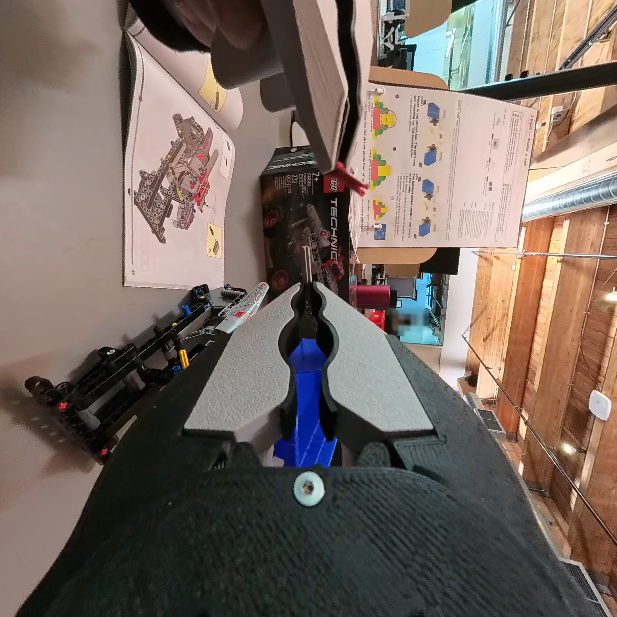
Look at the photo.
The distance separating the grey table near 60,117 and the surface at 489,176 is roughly 67.2 centimeters.
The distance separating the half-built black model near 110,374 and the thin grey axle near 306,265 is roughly 15.6 centimeters.
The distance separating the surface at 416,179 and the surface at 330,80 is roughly 49.1 centimeters.
